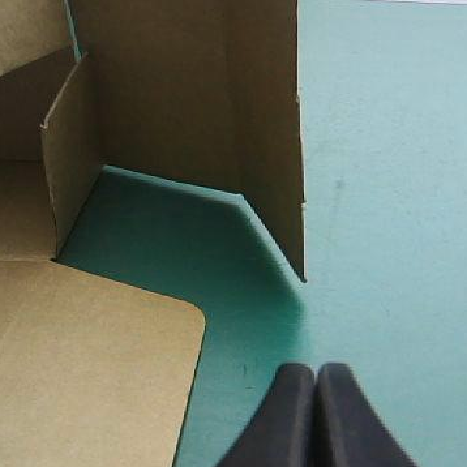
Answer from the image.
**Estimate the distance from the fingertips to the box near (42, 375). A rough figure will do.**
approximately 0.23 meters

